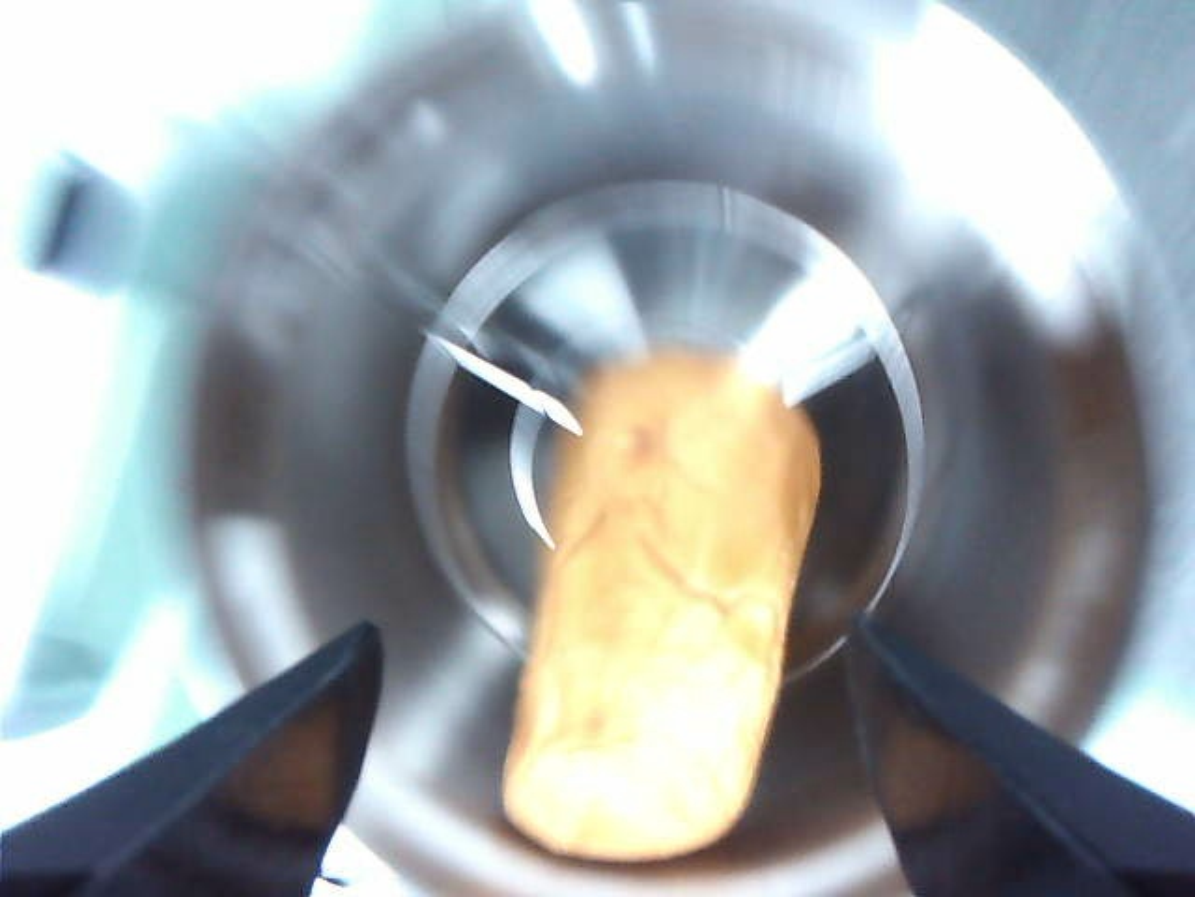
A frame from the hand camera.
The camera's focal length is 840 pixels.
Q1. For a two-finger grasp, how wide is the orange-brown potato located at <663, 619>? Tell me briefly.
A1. Looks like 1.8 in.

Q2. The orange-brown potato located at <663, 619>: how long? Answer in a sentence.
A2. It comes to about 3.6 in.

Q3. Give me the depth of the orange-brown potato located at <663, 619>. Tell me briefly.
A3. Roughly 5.6 in.

